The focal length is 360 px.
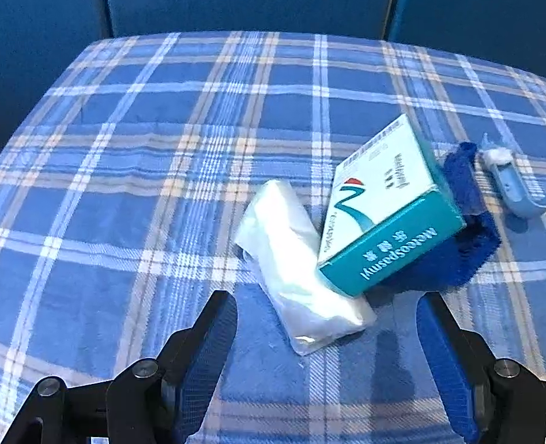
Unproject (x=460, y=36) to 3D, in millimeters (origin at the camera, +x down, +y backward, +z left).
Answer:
(-302, -459, -293)

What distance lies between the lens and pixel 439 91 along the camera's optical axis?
0.27 metres

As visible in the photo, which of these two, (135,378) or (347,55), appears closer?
(135,378)

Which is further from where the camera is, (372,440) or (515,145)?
(515,145)

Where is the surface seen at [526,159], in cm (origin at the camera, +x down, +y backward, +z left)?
(-4.6, -21.6, -18.9)

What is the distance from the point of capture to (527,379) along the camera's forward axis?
0.06m

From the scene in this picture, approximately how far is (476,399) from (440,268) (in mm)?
91

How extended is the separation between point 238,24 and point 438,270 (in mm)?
395

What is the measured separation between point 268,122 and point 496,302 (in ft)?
0.59

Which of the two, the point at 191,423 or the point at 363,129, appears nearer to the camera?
the point at 191,423

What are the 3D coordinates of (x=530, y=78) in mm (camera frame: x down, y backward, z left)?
(-165, -304, -289)

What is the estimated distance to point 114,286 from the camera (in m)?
0.16

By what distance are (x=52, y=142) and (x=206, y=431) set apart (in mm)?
224

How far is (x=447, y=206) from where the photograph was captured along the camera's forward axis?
9.9 cm

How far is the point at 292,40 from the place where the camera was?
31.4 centimetres

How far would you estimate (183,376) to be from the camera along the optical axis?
7.8 cm

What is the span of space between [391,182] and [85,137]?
0.22 m

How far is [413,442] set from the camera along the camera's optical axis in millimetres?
117

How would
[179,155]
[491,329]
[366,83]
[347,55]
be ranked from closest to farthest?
1. [491,329]
2. [179,155]
3. [366,83]
4. [347,55]

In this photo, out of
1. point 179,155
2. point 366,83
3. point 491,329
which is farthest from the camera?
point 366,83

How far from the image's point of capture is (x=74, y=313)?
0.15 m

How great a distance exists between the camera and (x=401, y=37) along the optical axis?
1.492ft

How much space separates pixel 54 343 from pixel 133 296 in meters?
0.05
